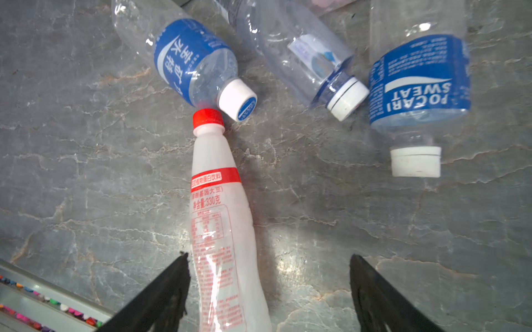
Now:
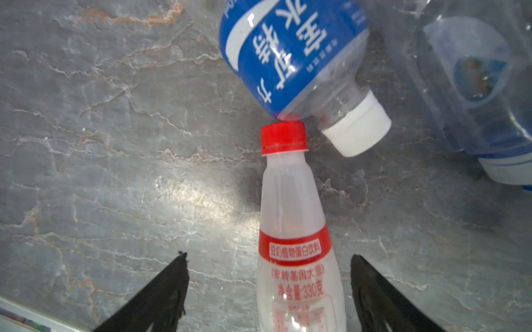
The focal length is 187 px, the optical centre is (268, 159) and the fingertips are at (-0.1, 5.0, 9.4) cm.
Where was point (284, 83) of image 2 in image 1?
[181, 79]
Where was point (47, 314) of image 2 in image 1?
[59, 288]
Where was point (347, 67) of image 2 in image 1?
[219, 68]
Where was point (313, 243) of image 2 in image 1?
[215, 174]
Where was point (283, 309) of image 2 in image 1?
[195, 216]
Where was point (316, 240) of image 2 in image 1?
[218, 172]
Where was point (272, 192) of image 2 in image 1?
[196, 151]
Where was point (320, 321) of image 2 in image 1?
[216, 220]
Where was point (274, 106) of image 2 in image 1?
[184, 96]
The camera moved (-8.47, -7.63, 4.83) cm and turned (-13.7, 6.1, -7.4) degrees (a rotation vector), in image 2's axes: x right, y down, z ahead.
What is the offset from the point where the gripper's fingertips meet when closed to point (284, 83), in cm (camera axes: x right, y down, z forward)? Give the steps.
Match in image 1: (181, 79)
Lens distortion: small
With the camera's turn undone = (181, 79) rotated by (13.7, -6.1, 7.4) degrees = (156, -4)
Parallax in x = 156 - 284 = -128 px
Pixels from centre = 156 - 268 = -112 px
Depth = (focal length * move right - pixels from centre * move ahead) / parallax = (187 * (-8.47) - (-112) * 4.83) / (-128) = (-1583.89 - (-540.96)) / (-128) = -1042.93 / (-128) = 8.1 cm
Right of the camera ≈ 0.7 cm
Down from the camera ≈ -3.1 cm
Offset = (right, down, depth) - fingertips = (0.7, -3.1, 8.1) - (-0.1, 5.0, 9.4) = (0.8, -8.1, -1.3) cm
Between the fingers? no
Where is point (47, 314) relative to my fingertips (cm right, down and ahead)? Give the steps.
Match in image 1: (59, 288)
Lens distortion: small
With the camera's turn undone = (59, 288) rotated by (13.7, -6.1, 7.4) degrees = (25, 215)
Parallax in y = 215 - 314 = -99 px
Pixels from centre = 215 - 159 = 56 px
Depth = (focal length * move down - pixels from centre * move ahead) / parallax = (187 * (-7.63) - 56 * 4.83) / (-99) = (-1426.81 - 270.48) / (-99) = -1697.29 / (-99) = 17.1 cm
Right of the camera ≈ -20.3 cm
Down from the camera ≈ 13.3 cm
Offset = (right, down, depth) - fingertips = (-20.3, 13.3, 17.1) - (-0.1, 5.0, 9.4) = (-20.2, 8.3, 7.7) cm
Between the fingers? no
